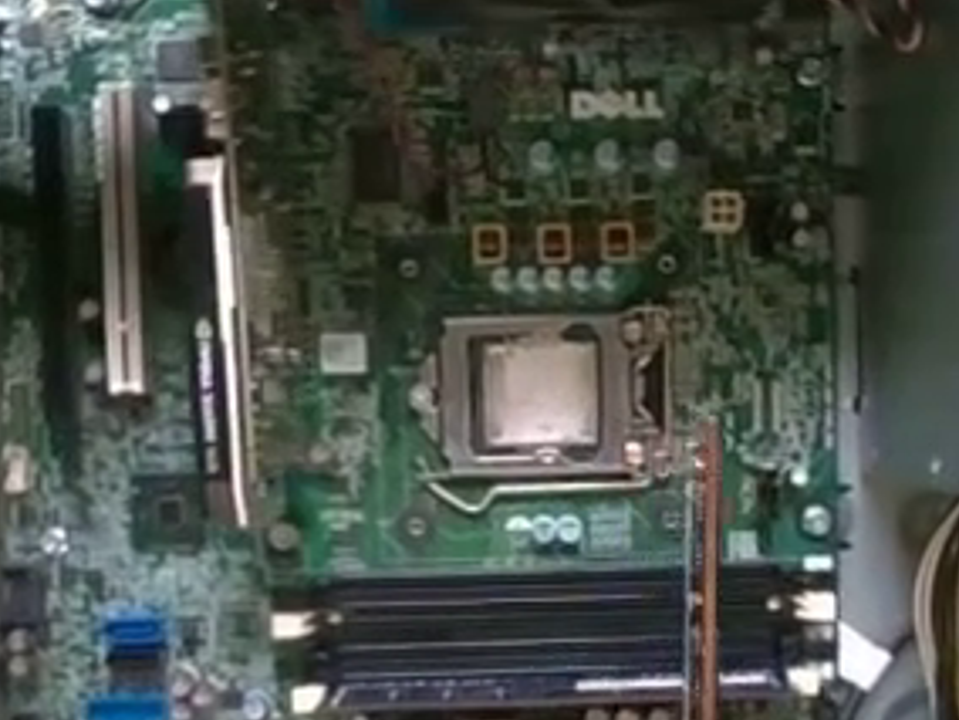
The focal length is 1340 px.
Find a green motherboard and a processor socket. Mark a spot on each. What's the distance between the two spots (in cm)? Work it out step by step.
Green motherboard: at (538, 248), depth ≈ 38.3 cm
Processor socket: at (555, 393), depth ≈ 38.7 cm
Gap across the image ≈ 4.2 cm
Depth gap = 38.7 - 38.3 = 0.4 cm
Total distance = √(gap across the image² + depth gap²) = √(4.2² + 0.4²) = 4.2 cm
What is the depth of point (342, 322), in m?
0.388
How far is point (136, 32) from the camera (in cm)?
38.0
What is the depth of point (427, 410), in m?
0.388
